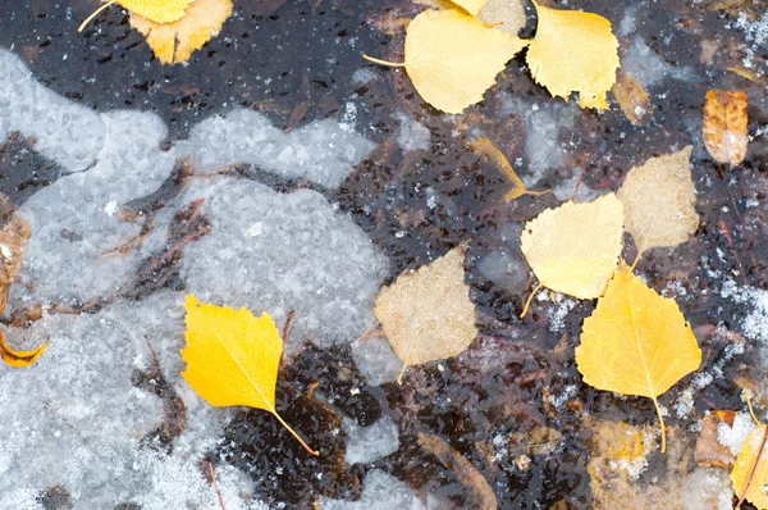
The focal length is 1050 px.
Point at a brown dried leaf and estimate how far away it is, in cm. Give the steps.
Pixel: (429, 312)
Edges: (401, 376), (461, 249)
Size in the image = sqrt((461 - 401)^2 + (376 - 249)^2) = 140 px
Actual size ≈ 5.3 cm
Distance = focal length * actual size / size in the image = 1050 * 5.3 / 140 = 39.8 cm
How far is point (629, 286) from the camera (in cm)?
39.4
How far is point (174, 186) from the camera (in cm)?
39.9
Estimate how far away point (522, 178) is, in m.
0.403
